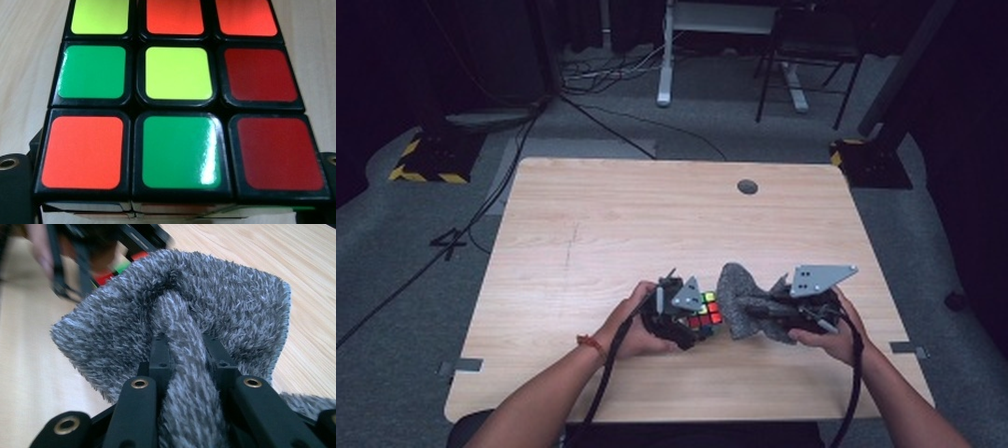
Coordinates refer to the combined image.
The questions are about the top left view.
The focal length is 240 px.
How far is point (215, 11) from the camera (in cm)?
8.1
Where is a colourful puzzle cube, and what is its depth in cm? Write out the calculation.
Position in the image: (180, 95)
Edge pixels: (47, 105), (303, 105)
Span in the image = 303 - 47 = 256 px
Physical span ≈ 7.3 cm
Distance = focal length * physical span / span in the image = 240 * 7.3 / 256 = 6.8 cm
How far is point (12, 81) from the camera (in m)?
0.164
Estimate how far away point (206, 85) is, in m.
0.070
